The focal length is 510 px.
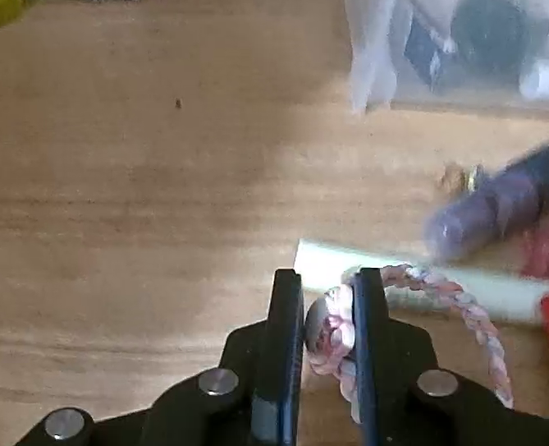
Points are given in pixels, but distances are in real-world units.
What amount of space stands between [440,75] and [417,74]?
11 millimetres

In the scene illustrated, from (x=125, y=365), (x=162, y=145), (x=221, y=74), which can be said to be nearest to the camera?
(x=125, y=365)

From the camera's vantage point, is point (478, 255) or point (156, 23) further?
point (156, 23)

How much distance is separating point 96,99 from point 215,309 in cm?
11.9

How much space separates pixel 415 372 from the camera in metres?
0.084

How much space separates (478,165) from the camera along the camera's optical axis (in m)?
0.213

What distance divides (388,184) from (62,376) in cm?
14.5

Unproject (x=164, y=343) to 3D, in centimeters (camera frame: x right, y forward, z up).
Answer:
(-3.7, 16.2, -4.0)

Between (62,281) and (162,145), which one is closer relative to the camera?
(62,281)

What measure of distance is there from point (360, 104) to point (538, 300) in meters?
0.118

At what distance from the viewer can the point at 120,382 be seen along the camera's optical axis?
15.3 cm

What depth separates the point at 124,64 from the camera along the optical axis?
238 mm

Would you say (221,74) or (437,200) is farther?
(221,74)

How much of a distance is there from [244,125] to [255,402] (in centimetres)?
15.8

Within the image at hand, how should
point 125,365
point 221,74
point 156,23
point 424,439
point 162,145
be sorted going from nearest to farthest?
point 424,439
point 125,365
point 162,145
point 221,74
point 156,23

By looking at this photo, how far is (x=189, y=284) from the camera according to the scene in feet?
0.574

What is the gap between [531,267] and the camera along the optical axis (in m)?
0.180

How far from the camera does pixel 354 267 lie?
0.166 meters

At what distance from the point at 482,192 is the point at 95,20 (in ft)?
0.730

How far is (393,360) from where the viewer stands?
0.285 ft

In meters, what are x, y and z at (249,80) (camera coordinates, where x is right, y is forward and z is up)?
(-0.013, 0.236, 0.068)

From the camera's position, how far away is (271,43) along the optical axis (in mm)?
253

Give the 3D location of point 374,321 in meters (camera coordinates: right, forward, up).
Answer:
(0.020, 0.098, -0.020)
